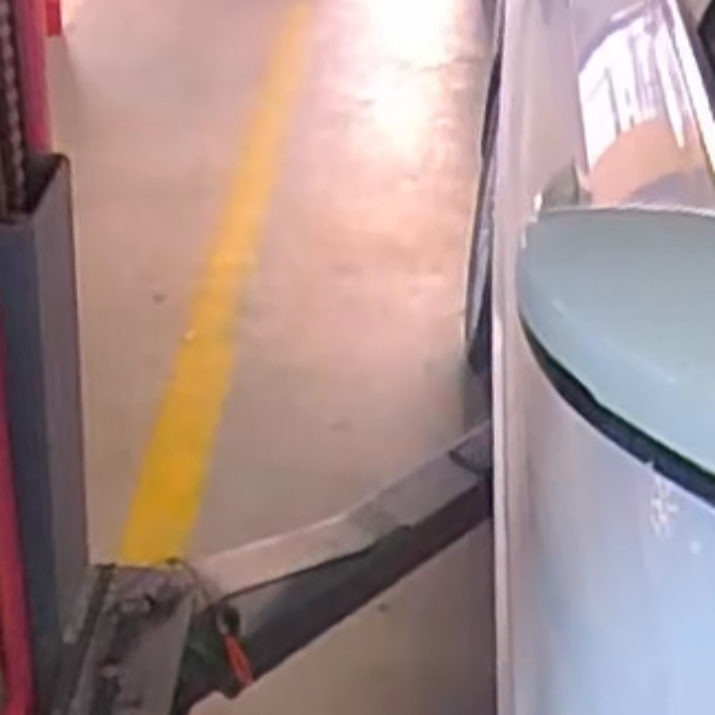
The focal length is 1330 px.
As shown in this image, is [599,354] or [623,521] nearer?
[599,354]

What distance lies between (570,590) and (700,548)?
24.7cm

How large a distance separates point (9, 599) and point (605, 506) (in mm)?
910

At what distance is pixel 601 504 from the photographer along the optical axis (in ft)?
6.33

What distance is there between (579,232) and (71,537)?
824 millimetres

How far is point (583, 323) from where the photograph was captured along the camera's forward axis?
74.8 cm

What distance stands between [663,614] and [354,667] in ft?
1.93

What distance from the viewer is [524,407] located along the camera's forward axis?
2.07 meters

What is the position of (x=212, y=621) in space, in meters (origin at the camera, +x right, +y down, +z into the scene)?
(-0.191, 0.349, 1.733)

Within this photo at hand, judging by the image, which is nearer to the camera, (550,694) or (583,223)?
(583,223)

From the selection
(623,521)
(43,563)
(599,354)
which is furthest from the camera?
(623,521)

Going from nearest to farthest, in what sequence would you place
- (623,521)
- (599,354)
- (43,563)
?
(599,354)
(43,563)
(623,521)

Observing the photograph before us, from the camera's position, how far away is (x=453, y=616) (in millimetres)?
2278

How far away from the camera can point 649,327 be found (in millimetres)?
737

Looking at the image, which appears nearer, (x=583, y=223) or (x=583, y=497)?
(x=583, y=223)

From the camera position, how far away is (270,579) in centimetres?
180.6

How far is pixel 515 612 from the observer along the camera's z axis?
6.699ft

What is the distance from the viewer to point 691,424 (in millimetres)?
707

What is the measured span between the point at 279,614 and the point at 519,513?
17.96 inches

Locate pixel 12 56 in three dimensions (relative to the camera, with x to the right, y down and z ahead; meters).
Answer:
(-0.303, -0.262, 1.178)

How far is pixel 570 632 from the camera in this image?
195.2 cm

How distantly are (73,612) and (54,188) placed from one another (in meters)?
0.50

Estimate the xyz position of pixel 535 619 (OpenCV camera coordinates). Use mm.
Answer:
(270, 397, 2017)
